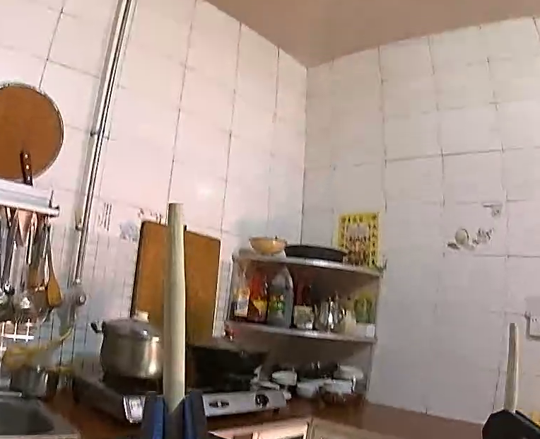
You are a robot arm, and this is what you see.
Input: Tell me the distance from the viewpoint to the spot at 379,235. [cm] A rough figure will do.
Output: Close to 224 centimetres.
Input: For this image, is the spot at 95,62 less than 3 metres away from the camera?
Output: Yes.
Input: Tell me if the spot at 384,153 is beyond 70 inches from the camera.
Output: Yes.
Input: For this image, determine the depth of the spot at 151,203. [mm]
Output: Roughly 1774 millimetres from the viewpoint.
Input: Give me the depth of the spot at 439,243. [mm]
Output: The spot at 439,243 sits about 2010 millimetres away.
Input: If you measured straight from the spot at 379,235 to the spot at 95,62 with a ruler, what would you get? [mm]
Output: 1574 millimetres or so.
